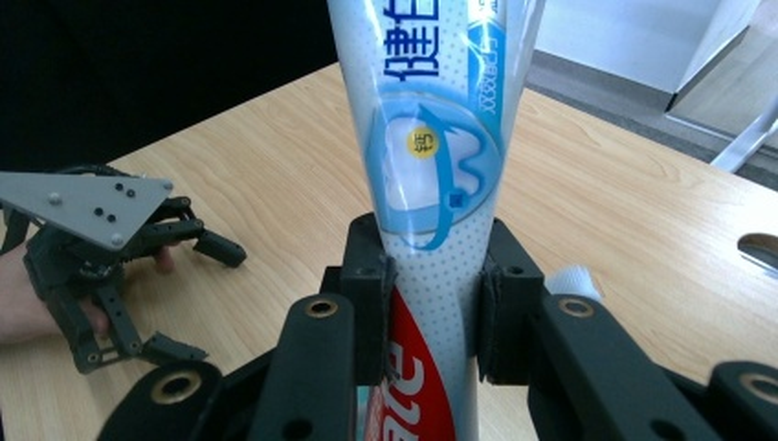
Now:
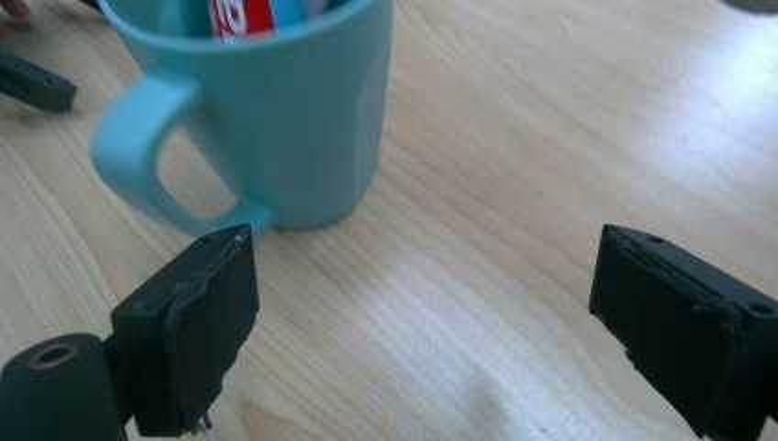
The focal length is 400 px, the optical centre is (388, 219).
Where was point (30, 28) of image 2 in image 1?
[170, 271]
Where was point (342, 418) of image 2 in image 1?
out of view
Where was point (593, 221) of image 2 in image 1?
out of view
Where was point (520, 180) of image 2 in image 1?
out of view
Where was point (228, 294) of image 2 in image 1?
on the gripper
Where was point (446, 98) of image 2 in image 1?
hidden
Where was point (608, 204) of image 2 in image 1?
out of view
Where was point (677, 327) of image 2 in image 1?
on the gripper
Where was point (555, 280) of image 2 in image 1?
out of view
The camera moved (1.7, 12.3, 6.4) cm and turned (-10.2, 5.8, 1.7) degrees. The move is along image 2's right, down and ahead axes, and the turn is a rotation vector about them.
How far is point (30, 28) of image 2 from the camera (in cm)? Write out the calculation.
Same point in image 1: (170, 271)
Lens distortion: small
Corrected for the turn = (170, 271) rotated by (10.2, -5.8, -1.7) degrees = (117, 208)
Disparity in y = 208 - 28 = 180 px
Pixels from centre = 208 - 219 = -11 px
Depth = (focal length * move down - pixels from centre * move ahead) / disparity = (400 * 12.3 - (-11) * 6.4) / 180 = (4920 - (-70.4)) / 180 = 4990.4 / 180 = 27.7 cm
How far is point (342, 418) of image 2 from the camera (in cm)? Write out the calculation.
Same point in image 1: out of view, so can't triangulate
Depth ~ 14.4 cm
